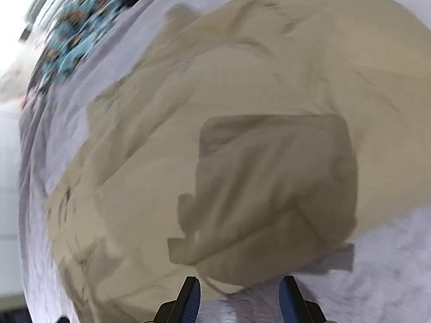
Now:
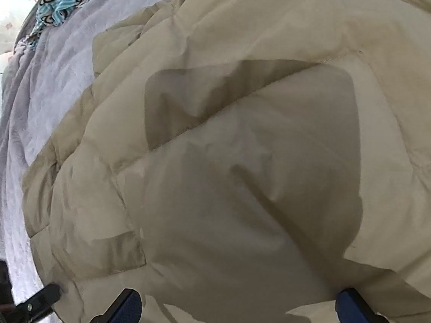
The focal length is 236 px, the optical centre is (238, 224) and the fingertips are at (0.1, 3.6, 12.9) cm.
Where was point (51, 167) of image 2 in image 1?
[66, 192]
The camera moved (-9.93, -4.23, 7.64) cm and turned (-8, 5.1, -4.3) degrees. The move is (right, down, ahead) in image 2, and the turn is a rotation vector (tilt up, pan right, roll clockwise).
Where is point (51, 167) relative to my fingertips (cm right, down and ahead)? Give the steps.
Same point in image 1: (66, 192)
Lens distortion: too large to triangulate
Depth by eye ~ 21.2 cm
Right of the camera ~ -22.7 cm
Down from the camera ~ -7.0 cm
From the fingertips = (right, down, depth) - fingertips = (-22.7, -7.0, 21.2) - (0.1, 3.6, 12.9) = (-22.8, -10.6, 8.3) cm
Between the fingers? no
